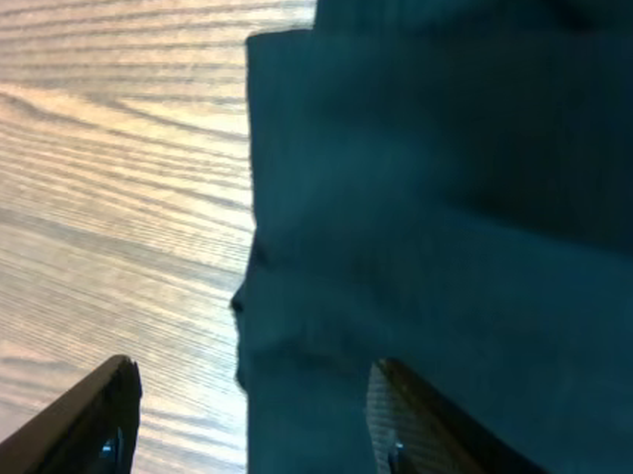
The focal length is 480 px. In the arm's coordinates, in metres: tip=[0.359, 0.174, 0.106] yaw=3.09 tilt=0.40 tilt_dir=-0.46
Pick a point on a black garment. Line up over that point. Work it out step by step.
Black garment: at (490, 110)
Spot straight below the gripper: (324, 266)
Error right in the picture: about 0.041 m
Error up in the picture: about 0.050 m
Picture right, in the arm's axes = (cos(yaw), sin(yaw)) = (cos(3.09), sin(3.09)) = (-0.999, 0.052)
Picture up, in the arm's axes = (-sin(yaw), cos(yaw)) = (-0.052, -0.999)
Move = error right * picture right + error up * picture up = 0.041 * (-0.999, 0.052) + 0.050 * (-0.052, -0.999) = (-0.044, -0.048) m
New position = tip + move = (0.359, 0.174) + (-0.044, -0.048) = (0.315, 0.126) m
Length of the move = sqrt((-0.044)^2 + (-0.048)^2) = 0.065 m
Lined up already (within 0.02 m)? 0.065 >= 0.02, so no
